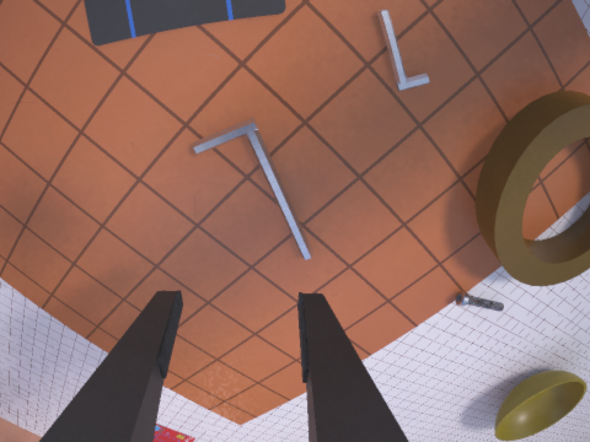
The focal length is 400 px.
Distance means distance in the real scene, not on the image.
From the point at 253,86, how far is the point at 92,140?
0.082 metres

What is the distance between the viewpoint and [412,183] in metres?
0.190

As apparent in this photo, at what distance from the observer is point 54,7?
0.445 feet

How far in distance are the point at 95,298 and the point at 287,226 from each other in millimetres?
131

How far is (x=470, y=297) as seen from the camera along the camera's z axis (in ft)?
0.741

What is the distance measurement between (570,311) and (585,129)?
0.551 ft

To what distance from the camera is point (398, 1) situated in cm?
14.5

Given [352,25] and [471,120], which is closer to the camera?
[352,25]

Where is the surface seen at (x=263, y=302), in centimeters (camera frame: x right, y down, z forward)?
(-1.8, 4.8, 22.7)

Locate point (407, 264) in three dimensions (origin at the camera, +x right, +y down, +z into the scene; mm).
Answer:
(64, 24, 217)

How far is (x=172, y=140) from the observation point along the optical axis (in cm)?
17.4

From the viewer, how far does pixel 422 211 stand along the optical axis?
0.199 metres

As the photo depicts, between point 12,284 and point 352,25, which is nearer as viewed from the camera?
point 352,25

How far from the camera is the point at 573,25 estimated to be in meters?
0.147

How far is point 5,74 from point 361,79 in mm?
172

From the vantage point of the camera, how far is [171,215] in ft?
0.637

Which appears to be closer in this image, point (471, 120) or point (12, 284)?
point (471, 120)
